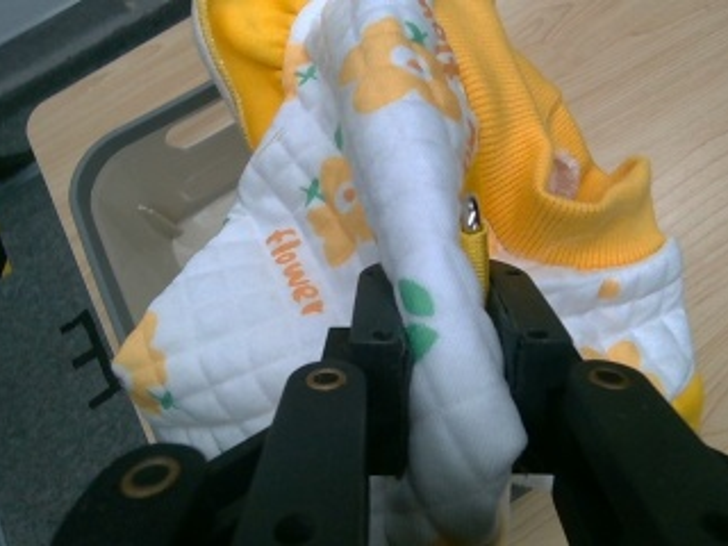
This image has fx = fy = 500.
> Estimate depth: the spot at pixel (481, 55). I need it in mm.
125
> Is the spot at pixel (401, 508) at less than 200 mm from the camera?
Yes
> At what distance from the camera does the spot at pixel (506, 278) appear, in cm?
9.7
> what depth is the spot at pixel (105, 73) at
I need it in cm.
42.5
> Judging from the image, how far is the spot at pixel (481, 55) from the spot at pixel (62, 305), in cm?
118.2
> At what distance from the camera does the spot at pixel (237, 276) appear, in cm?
11.7
